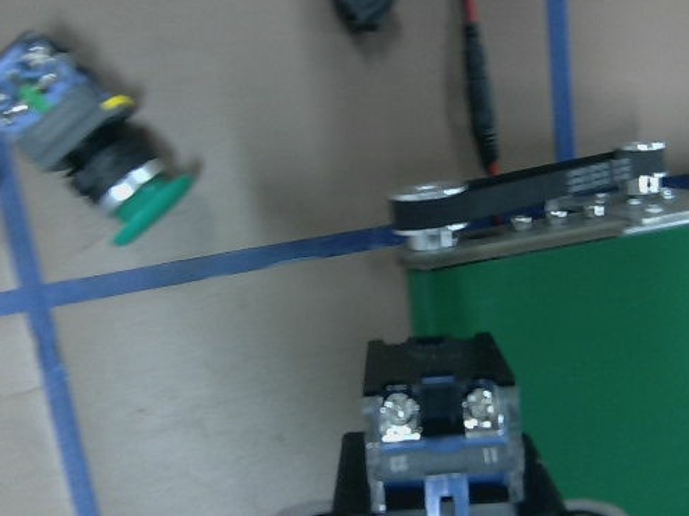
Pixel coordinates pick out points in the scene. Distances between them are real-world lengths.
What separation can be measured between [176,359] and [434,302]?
12.8 centimetres

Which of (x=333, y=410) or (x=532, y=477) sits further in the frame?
(x=333, y=410)

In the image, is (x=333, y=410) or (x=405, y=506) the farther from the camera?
(x=333, y=410)

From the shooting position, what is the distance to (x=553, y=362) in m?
0.237

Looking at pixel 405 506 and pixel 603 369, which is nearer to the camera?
pixel 405 506

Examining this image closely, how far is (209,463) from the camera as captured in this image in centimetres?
30.3

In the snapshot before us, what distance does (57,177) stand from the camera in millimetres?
270

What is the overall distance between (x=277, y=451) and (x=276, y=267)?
8.8 centimetres

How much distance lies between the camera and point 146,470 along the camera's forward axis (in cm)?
30.0

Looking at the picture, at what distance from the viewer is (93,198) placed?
24.5 cm

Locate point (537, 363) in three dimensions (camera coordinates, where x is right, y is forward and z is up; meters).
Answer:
(0.072, 0.236, -0.039)

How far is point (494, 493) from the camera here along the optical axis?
5.01 inches

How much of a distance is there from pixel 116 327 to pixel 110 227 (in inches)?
1.71

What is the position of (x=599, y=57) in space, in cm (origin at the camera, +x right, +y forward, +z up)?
(11.7, 28.8, 9.2)

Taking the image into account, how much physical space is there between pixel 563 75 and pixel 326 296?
0.148 m

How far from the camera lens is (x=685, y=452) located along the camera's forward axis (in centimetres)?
25.3

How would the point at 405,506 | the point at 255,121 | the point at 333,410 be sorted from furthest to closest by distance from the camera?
the point at 333,410 > the point at 255,121 > the point at 405,506

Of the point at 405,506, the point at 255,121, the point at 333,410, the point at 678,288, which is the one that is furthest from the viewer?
the point at 333,410

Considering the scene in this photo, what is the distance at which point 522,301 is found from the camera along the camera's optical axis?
0.230m

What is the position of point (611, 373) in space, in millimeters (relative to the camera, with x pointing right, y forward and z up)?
(102, 242, -44)

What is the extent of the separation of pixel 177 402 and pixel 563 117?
21.8 centimetres

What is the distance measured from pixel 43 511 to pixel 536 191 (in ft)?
0.832

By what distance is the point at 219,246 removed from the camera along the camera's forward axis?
11.15 inches
